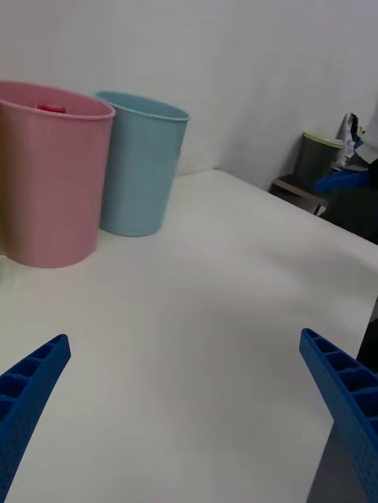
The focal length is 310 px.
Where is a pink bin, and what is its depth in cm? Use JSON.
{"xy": [53, 178], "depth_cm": 38.7}
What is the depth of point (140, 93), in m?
0.668
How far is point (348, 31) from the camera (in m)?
1.346
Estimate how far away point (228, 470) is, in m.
0.277
